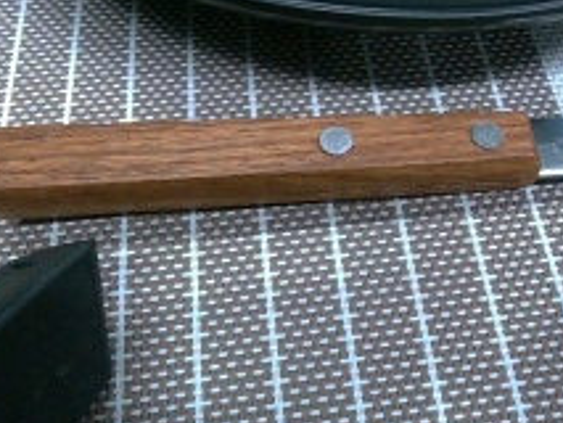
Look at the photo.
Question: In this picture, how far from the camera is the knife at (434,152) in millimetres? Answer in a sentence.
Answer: Along the camera's viewing axis, the knife at (434,152) is 101 millimeters out.

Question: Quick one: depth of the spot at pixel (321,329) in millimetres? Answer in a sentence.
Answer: The image puts the spot at pixel (321,329) at a depth of 96 millimeters.

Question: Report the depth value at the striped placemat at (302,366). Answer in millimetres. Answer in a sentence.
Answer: Relative to the camera, the striped placemat at (302,366) sits at a depth of 94 millimeters.

